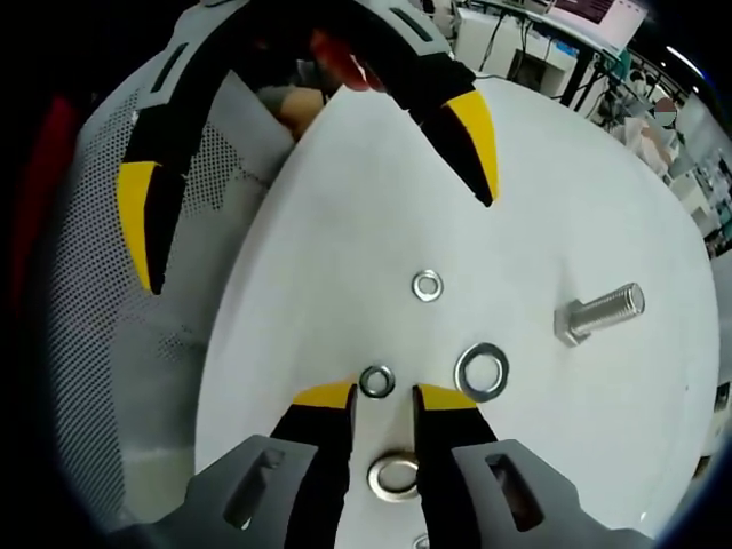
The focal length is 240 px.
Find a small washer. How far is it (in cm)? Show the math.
Pixel: (378, 380)
Opposite edges: (358, 382), (395, 382)
Size in the image = 395 - 358 = 37 px
Real size ~ 2.0 cm
Depth = focal length * real size / size in the image = 240 * 2.0 / 37 = 13.0 cm
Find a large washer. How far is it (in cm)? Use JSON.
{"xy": [395, 476], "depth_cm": 10.4}
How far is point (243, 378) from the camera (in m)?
0.126
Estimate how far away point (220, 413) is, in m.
0.117
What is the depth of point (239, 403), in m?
0.120
